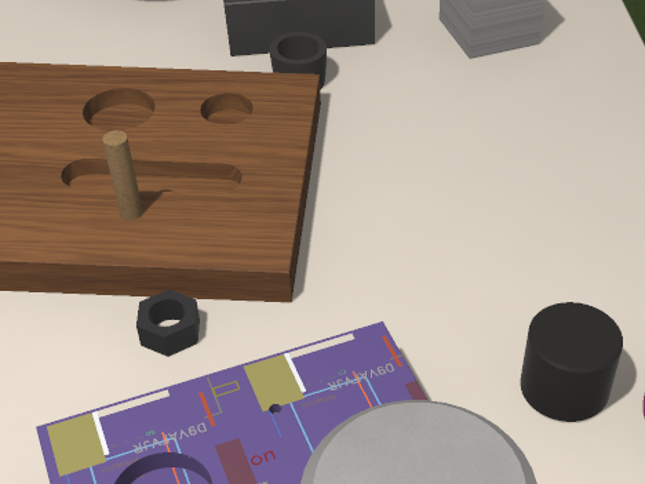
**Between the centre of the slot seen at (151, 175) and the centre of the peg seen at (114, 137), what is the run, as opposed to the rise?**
Roughly 1 inch

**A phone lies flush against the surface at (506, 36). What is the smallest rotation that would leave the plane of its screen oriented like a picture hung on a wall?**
Roughly 0°

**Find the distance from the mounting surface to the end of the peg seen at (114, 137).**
Roughly 2 inches

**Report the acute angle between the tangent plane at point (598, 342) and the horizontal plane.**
Roughly 0°

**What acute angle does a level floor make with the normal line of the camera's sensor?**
Roughly 43°

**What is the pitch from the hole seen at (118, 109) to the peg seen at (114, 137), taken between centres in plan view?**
Roughly 3 inches

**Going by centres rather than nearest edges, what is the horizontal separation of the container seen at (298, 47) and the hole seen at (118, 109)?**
Roughly 4 inches

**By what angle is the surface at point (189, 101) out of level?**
Roughly 0°

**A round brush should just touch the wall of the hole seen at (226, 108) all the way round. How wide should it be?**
Roughly 1 inch

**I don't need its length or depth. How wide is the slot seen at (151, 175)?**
Roughly 1 inch

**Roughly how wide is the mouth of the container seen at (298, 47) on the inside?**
Roughly 1 inch

